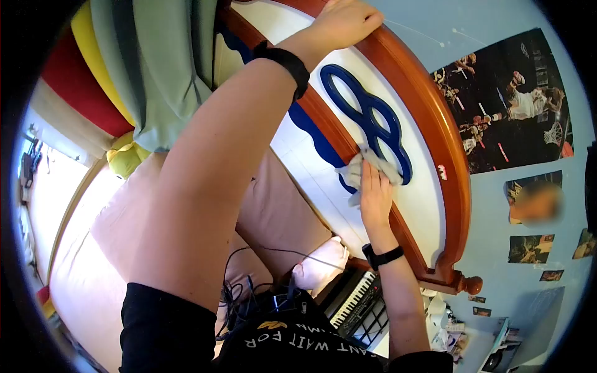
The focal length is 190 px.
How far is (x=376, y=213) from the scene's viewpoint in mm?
381

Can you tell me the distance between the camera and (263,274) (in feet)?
2.159

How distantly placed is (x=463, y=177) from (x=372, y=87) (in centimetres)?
22.9

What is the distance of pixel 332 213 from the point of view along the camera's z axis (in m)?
0.785

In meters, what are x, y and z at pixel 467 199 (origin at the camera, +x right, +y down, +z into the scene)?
(0.305, 0.018, 0.271)

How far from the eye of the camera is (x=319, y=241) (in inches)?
32.18

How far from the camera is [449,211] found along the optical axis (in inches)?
12.51

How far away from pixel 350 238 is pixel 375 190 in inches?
19.55

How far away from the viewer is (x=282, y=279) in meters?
0.733

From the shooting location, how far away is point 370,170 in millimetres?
392

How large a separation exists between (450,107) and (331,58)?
0.937 feet

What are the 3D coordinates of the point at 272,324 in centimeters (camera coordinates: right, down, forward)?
(-4.9, 18.8, 21.5)

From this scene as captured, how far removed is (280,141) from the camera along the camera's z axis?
0.697m

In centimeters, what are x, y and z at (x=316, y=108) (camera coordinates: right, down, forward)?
(1.9, -18.5, 40.7)

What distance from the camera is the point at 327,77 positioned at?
331 mm
